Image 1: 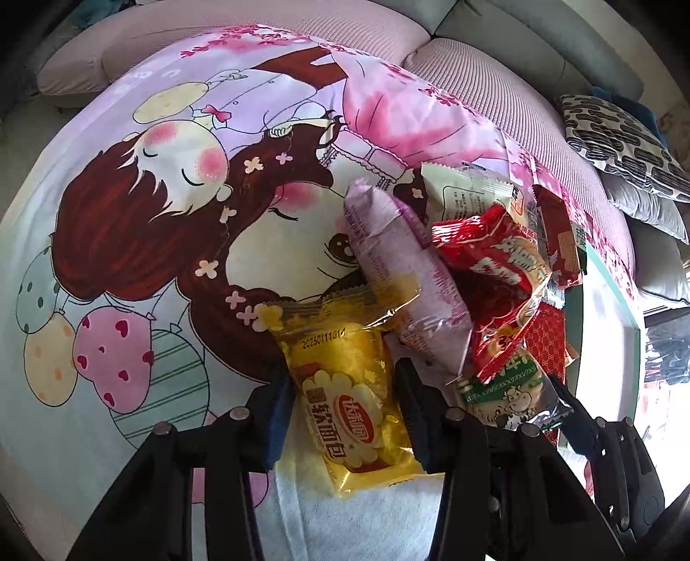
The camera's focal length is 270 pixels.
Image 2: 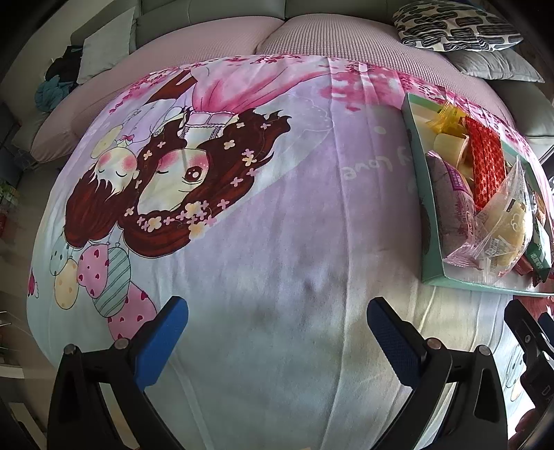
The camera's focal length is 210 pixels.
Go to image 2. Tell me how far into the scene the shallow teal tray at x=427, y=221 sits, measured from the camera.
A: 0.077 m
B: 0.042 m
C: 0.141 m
C
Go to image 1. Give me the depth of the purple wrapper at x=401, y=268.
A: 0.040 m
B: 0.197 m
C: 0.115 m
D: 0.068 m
C
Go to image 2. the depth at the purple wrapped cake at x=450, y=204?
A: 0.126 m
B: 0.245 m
A
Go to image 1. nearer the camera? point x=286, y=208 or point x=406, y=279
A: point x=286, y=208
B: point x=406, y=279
B
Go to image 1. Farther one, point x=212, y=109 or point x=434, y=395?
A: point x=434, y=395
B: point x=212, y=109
B
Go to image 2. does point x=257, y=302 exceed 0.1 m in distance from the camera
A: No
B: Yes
B
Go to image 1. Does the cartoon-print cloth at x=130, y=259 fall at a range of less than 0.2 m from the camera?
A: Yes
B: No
A
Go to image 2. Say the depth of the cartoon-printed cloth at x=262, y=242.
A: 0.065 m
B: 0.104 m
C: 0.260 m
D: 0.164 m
D
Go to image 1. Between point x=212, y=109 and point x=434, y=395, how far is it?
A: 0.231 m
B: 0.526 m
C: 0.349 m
A
